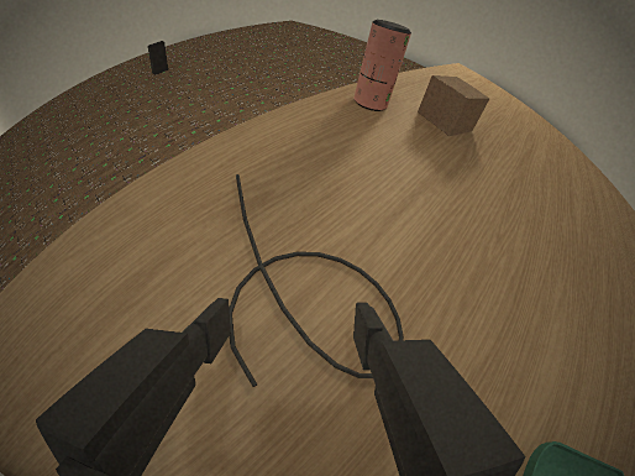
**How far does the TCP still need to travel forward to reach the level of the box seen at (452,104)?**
22.7 centimetres.

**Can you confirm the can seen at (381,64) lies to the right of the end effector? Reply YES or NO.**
YES.

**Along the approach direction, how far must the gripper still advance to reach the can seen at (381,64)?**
20.2 centimetres.

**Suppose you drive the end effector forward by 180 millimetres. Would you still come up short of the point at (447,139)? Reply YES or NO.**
YES.

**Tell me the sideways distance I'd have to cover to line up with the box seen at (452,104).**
Right 21.5 centimetres.

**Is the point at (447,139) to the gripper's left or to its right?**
Right.

